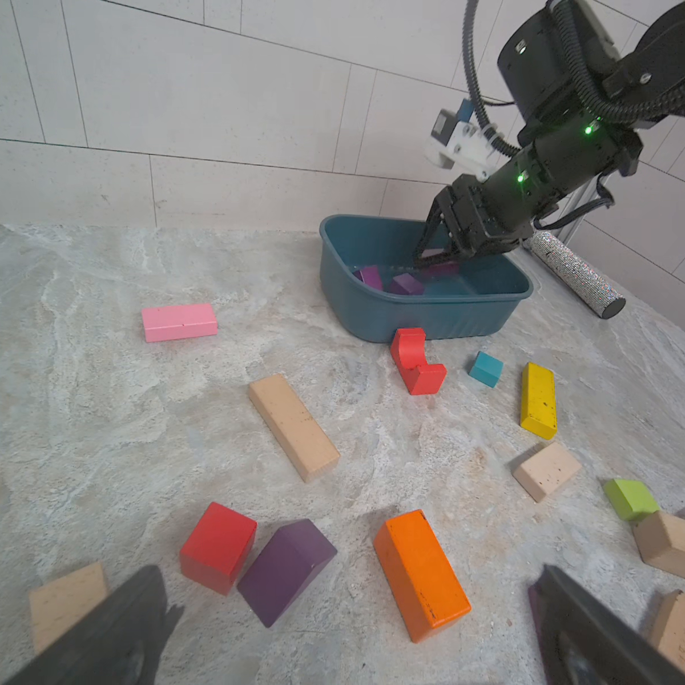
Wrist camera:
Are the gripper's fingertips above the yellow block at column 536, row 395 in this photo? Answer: no
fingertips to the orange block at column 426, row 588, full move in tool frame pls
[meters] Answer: right by 0.040, down by 0.123 and forward by 0.075
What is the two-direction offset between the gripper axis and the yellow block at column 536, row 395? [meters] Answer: right by 0.179 and down by 0.121
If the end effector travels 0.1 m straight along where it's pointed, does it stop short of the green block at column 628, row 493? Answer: yes
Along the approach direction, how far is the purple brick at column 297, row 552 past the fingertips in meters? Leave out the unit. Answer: 0.080
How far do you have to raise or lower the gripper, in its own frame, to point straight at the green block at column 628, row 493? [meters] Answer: down by 0.155
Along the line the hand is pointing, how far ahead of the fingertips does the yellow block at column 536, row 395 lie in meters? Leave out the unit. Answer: 0.259
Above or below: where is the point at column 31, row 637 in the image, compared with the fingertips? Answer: below
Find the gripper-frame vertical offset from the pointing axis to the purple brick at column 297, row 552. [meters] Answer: down by 0.101
